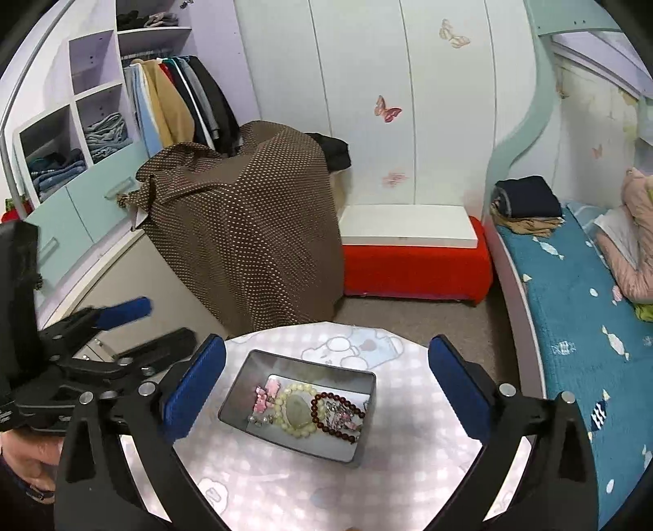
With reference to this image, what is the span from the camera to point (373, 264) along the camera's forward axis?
1101 mm

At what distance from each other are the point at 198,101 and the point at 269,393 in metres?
1.152

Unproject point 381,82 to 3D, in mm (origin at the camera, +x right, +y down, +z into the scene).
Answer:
(244, -809, 880)

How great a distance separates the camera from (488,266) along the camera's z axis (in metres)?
0.939

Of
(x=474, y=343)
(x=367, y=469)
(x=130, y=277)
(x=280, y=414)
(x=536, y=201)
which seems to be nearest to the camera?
(x=367, y=469)

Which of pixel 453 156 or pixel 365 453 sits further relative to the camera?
pixel 453 156

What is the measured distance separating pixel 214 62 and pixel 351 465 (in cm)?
149.9

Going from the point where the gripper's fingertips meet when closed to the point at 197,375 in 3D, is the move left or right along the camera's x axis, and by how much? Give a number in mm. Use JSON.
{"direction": "left", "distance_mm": 50}

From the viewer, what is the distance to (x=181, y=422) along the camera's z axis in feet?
0.205

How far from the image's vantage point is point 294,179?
28.60 inches

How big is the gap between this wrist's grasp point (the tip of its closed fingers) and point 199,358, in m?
0.067

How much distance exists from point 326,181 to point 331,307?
0.509m

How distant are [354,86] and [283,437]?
1.226m

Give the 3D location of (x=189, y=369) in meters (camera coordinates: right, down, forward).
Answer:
(-0.051, 0.039, 0.079)

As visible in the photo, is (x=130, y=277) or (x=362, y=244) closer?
(x=130, y=277)

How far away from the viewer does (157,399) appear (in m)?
0.060

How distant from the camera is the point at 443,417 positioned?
0.226m

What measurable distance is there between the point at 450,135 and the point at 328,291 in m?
0.898

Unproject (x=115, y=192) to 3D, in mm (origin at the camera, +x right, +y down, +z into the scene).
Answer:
(-743, -261, 630)

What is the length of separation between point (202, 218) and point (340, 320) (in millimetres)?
834

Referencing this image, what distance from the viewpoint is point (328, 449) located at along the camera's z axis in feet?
0.740

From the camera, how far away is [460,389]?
0.076m

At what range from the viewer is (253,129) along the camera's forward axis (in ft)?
3.219

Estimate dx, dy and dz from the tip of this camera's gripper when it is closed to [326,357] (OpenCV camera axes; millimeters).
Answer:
(0, 86, 194)

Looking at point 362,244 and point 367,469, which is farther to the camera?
point 362,244

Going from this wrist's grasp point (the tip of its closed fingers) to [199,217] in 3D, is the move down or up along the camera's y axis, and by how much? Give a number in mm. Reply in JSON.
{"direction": "up", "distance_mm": 171}

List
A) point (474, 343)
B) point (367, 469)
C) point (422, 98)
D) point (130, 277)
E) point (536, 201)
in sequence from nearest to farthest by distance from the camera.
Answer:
1. point (367, 469)
2. point (130, 277)
3. point (536, 201)
4. point (422, 98)
5. point (474, 343)
